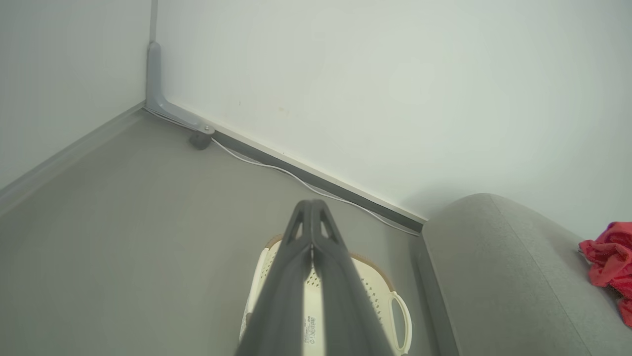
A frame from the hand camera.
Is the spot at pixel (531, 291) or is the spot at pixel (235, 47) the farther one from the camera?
The spot at pixel (235, 47).
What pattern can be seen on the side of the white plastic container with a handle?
Rows of small holes
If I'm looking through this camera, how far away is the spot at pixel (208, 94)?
71.7 centimetres.
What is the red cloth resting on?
The grey upholstered furniture
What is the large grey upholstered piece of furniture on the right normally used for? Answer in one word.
Sitting
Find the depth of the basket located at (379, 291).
51.5 centimetres.
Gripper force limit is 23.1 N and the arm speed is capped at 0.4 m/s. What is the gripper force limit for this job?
The gripper force limit is 23.1 N.
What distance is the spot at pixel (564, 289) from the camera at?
42.5 centimetres.
